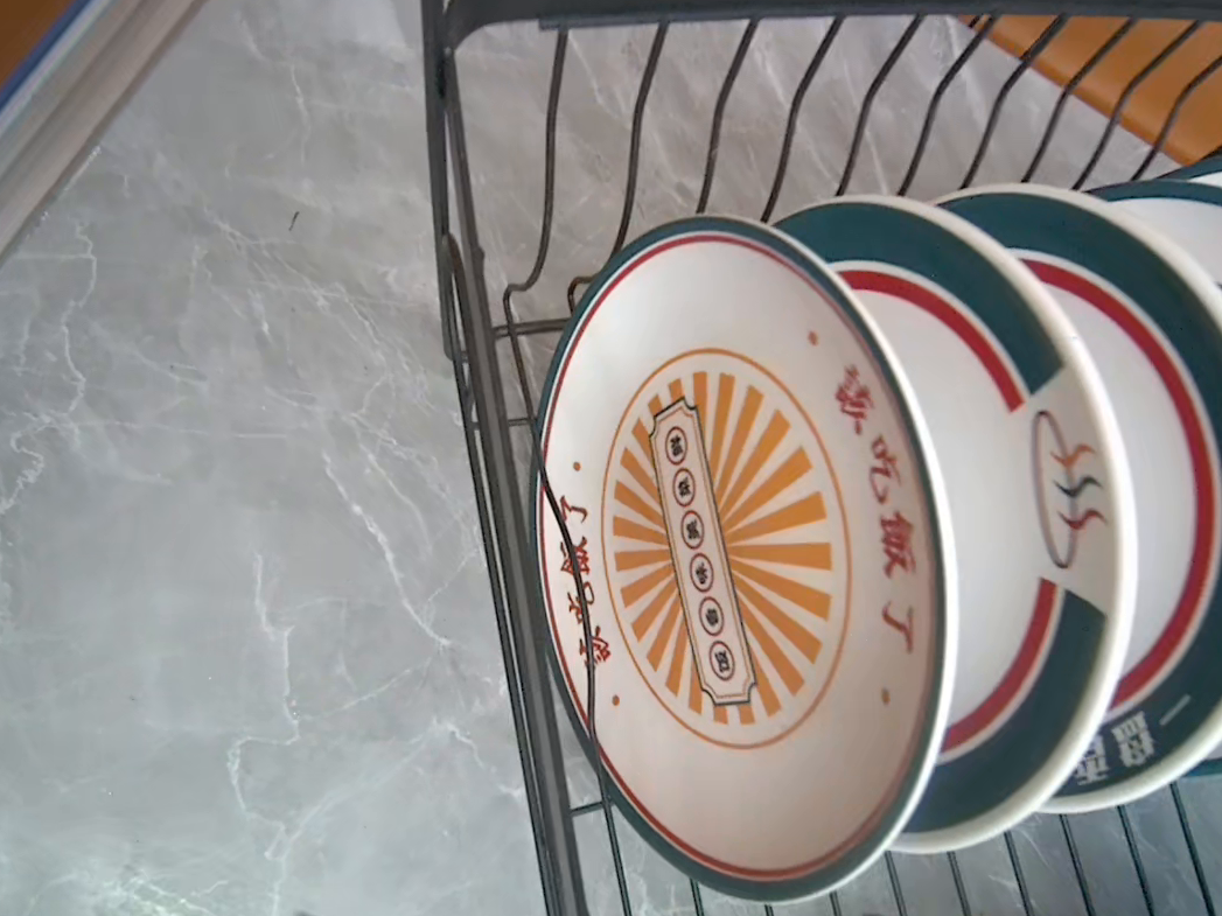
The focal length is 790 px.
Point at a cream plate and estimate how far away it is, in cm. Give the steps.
Position in the image: (1160, 326)
Edges: (1095, 200), (1193, 764)
Apparent size = √((1193 − 1095)² + (764 − 200)²) = 572 px
Actual size ≈ 12.7 cm
Depth = focal length × actual size ÷ apparent size = 790 × 12.7 ÷ 572 = 17.5 cm
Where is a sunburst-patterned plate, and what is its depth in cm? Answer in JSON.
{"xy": [740, 521], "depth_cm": 21.8}
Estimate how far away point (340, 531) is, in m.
0.300
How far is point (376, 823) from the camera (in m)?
0.281
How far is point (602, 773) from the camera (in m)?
0.243
